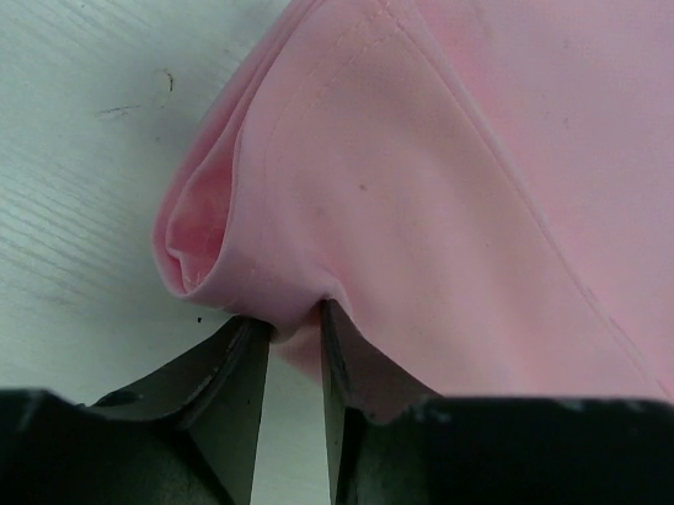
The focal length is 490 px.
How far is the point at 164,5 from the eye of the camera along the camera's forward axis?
0.380 ft

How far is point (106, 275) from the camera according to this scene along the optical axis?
13.3cm

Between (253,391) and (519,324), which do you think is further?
(519,324)

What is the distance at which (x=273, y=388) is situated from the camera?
0.16 meters

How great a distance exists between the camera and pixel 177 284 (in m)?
0.13

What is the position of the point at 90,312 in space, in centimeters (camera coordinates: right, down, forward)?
(-7.1, 1.7, 13.5)

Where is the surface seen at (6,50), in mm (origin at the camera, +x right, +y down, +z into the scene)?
(-78, -48, 109)

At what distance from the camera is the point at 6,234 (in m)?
0.12

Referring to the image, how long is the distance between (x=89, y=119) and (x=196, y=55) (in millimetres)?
32

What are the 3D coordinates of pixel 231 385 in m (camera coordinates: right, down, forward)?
(-0.018, 0.023, 0.084)

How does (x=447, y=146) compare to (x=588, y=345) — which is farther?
(x=588, y=345)

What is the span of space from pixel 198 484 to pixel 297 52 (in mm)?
102

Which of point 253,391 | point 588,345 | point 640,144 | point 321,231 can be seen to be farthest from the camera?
point 588,345

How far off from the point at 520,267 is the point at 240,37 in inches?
4.77

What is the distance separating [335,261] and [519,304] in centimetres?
7.8

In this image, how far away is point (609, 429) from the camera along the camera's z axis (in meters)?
0.03

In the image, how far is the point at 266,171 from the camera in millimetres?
130

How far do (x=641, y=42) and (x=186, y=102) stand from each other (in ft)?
0.48

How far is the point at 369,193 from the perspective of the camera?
5.67 inches

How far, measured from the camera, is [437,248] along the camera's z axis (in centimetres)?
15.9

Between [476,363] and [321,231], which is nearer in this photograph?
[321,231]

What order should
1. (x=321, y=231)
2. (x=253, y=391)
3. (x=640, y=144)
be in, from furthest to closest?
1. (x=640, y=144)
2. (x=321, y=231)
3. (x=253, y=391)
